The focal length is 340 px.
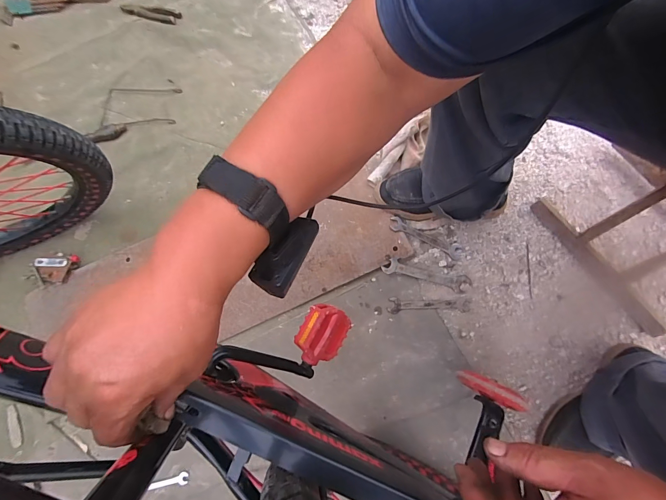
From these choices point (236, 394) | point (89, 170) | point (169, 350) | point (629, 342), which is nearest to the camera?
point (169, 350)

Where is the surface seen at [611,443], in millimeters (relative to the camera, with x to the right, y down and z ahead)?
(429, 298, 520)

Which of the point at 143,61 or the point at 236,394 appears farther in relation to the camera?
the point at 143,61

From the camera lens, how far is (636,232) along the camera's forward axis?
2.402ft

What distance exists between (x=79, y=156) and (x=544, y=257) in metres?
0.819

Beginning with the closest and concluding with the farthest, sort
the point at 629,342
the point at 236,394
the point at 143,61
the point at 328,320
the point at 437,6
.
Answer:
the point at 437,6, the point at 236,394, the point at 328,320, the point at 629,342, the point at 143,61

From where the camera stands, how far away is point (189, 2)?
36.51 inches

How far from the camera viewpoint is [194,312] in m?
0.218

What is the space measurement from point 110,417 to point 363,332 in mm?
484

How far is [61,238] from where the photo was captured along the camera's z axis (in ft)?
2.318

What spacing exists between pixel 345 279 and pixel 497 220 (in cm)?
34.5

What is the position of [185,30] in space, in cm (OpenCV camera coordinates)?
(-38.7, -57.4, 88.4)

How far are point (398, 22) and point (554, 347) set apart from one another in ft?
2.174

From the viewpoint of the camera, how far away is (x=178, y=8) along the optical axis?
3.033ft

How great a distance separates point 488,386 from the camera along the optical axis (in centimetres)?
50.3

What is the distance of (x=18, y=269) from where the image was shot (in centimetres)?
68.5

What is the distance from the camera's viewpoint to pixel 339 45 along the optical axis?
0.224 meters

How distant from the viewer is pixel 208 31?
2.899ft

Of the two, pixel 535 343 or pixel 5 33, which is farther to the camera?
pixel 5 33

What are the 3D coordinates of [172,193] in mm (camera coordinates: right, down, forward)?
(-348, -123, 733)

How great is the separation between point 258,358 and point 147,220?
0.480m

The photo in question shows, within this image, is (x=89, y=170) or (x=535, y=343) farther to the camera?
(x=535, y=343)

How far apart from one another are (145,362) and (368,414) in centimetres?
49.1
